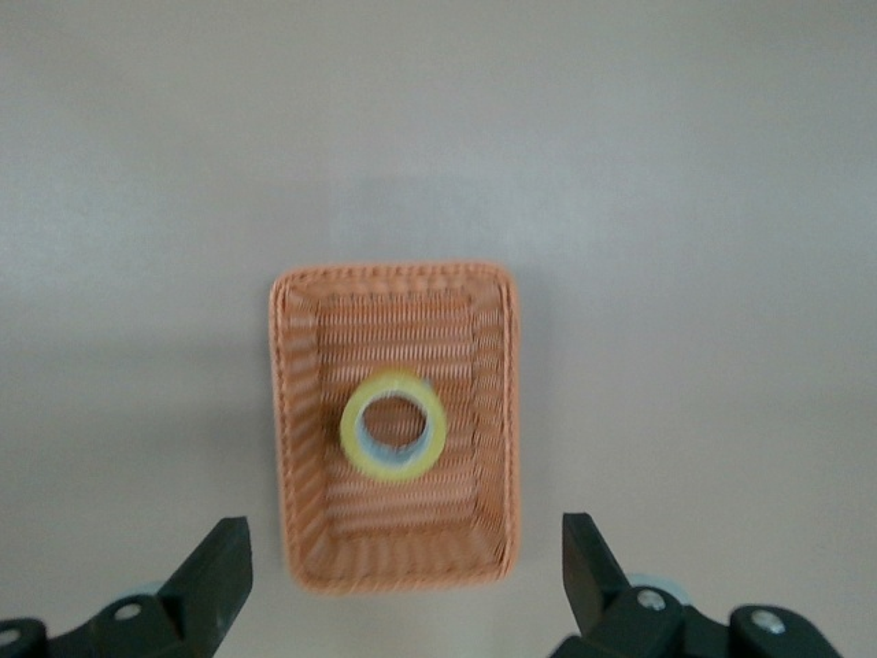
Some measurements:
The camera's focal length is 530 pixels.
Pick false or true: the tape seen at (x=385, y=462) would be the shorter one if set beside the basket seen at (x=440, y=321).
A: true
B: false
A
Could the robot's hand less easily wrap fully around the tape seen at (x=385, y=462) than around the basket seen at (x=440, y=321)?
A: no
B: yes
A
